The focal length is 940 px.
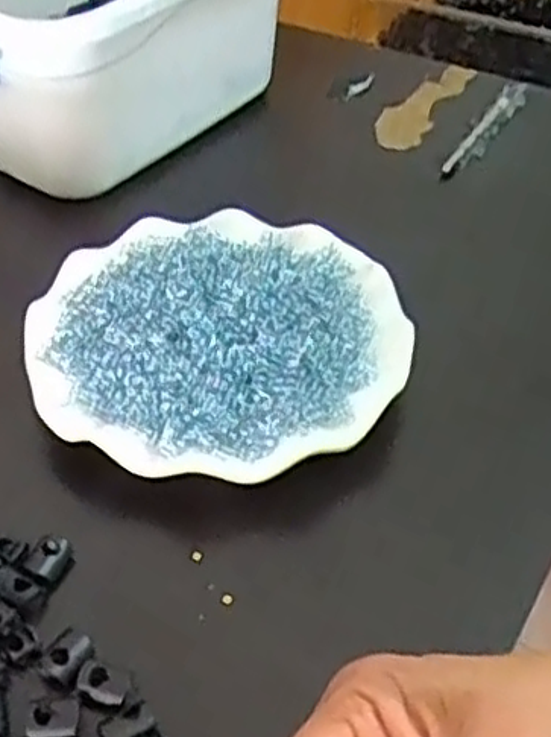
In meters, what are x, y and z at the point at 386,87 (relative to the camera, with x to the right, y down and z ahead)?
(0.077, -0.197, 0.669)

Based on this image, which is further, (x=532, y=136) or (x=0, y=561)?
(x=532, y=136)

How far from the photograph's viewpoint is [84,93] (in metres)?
0.513

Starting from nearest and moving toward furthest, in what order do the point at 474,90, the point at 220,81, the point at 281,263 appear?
the point at 281,263, the point at 220,81, the point at 474,90

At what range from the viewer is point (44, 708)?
33.6 centimetres

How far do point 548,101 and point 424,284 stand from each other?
154 millimetres

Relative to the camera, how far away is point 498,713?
0.262m

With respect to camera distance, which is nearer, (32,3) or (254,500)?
(254,500)

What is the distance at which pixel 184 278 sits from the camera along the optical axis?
0.456 metres

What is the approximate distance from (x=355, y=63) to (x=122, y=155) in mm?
205

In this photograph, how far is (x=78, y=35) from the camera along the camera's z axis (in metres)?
0.483

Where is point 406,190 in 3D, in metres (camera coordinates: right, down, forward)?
(0.085, -0.117, 0.629)

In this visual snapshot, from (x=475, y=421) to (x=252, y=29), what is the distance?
0.304 m

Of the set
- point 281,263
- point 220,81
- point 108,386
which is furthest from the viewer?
point 220,81

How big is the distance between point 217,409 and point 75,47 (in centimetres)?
21.7

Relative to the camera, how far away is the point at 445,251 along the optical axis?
64.4 centimetres

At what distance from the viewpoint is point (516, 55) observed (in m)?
1.039

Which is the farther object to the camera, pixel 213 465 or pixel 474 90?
pixel 474 90

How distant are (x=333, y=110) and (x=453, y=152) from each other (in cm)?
8.7

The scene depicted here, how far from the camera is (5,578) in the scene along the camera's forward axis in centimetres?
36.9

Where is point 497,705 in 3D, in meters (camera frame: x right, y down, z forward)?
(0.061, 0.094, 0.264)

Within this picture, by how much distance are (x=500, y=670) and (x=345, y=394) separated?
174mm

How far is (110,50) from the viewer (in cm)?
50.9
